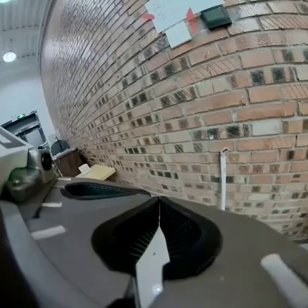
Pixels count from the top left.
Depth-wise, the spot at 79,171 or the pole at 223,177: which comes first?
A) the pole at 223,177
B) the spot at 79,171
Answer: A)
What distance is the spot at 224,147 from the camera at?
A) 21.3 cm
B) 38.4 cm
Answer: B)
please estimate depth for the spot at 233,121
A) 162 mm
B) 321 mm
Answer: B)
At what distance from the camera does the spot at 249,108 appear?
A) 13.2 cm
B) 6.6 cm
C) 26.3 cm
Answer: C)
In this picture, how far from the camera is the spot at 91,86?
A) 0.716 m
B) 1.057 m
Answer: A)
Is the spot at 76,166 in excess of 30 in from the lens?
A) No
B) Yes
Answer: B)
